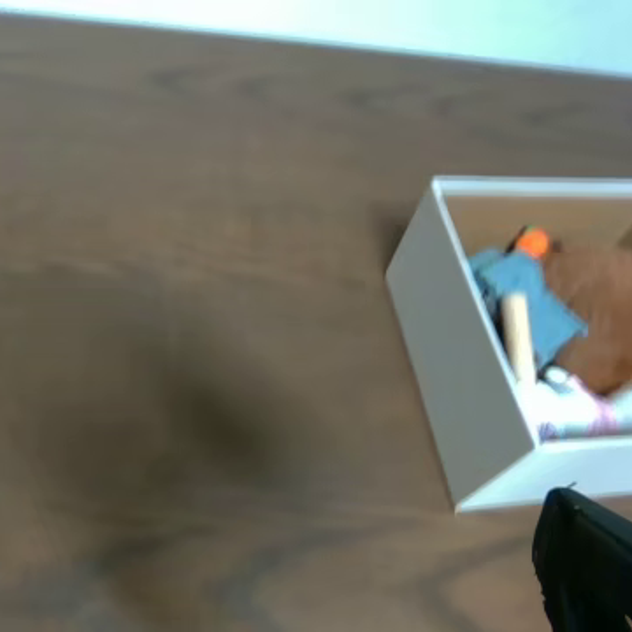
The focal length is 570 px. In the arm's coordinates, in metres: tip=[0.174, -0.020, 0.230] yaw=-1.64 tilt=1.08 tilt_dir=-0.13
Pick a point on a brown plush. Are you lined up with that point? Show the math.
Brown plush: at (611, 283)
Where the gripper would land, going straight down: below the picture
Offset right in the picture ≈ 0.248 m
Offset up in the picture ≈ 0.202 m
Picture right, in the arm's axes = (cos(yaw), sin(yaw)) = (cos(-1.64), sin(-1.64)) = (-0.069, -0.998)
Picture up, in the arm's axes = (-sin(yaw), cos(yaw)) = (0.998, -0.069)
Move = offset right × picture right + offset up × picture up = 0.248 × (-0.069, -0.998) + 0.202 × (0.998, -0.069) = (0.184, -0.261) m
New position = tip + move = (0.174, -0.020) + (0.184, -0.261) = (0.358, -0.281) m
Distance to move = √(0.184² + (-0.261)²) = 0.319 m
Lined up (within 0.02 m)? 0.319 ≥ 0.02, so no
